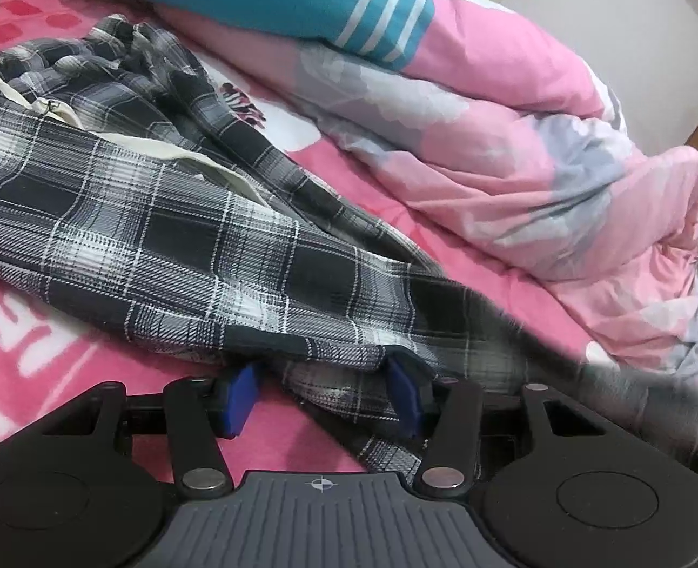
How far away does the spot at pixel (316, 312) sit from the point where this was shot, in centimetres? ~17.2 centimetres
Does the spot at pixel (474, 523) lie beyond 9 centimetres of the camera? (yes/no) no
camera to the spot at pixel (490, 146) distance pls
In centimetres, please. ~39.0 centimetres
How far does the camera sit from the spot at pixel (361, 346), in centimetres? ~15.6 centimetres
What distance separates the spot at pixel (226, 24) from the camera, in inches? ~14.0 inches
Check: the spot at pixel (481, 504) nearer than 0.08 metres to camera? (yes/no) yes
